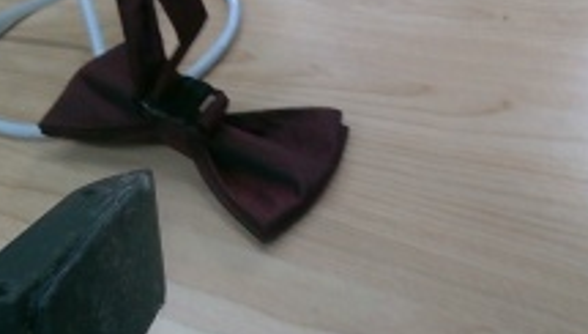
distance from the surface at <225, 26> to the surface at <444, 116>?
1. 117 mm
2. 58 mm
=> 1
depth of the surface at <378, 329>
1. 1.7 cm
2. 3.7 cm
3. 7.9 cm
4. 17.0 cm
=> 4
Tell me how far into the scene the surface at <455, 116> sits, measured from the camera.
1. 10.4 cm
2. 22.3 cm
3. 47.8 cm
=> 2
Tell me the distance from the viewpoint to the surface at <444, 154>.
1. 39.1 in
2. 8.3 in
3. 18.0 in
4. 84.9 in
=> 2
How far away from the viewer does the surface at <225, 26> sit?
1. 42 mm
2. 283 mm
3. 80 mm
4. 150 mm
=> 2
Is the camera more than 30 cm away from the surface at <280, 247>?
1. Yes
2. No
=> 2
